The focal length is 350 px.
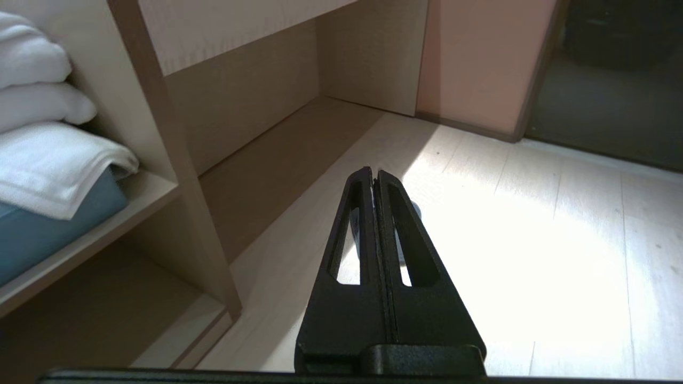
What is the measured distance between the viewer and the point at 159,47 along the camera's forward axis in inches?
18.86

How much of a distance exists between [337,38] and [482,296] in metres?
1.266

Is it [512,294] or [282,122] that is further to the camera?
[282,122]

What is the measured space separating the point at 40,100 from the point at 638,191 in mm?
1670

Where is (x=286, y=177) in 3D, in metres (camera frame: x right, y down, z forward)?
(-0.210, -0.067, 1.292)

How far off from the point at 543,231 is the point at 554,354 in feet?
1.380

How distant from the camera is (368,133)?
1537 millimetres

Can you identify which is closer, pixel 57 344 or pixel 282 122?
pixel 57 344

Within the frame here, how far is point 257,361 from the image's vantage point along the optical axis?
0.776m

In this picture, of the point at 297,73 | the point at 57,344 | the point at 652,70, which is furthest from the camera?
the point at 297,73

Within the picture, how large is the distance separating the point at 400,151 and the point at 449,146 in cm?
21.7

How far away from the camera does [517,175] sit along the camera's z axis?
130.0 centimetres

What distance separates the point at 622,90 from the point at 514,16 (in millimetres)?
473

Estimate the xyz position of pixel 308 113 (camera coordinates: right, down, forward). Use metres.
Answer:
(-0.169, -0.395, 1.667)

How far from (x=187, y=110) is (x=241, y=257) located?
0.538m

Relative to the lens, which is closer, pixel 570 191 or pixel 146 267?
pixel 146 267

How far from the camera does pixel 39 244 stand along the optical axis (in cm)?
45.0

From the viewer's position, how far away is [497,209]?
45.82 inches

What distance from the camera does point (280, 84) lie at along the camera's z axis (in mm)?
1515

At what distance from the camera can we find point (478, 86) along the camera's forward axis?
55.84 inches

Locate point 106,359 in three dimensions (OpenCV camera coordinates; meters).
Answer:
(-0.501, 0.347, 0.720)

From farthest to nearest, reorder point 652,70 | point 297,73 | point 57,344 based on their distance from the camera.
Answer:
point 297,73
point 652,70
point 57,344

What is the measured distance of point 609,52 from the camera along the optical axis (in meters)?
1.185
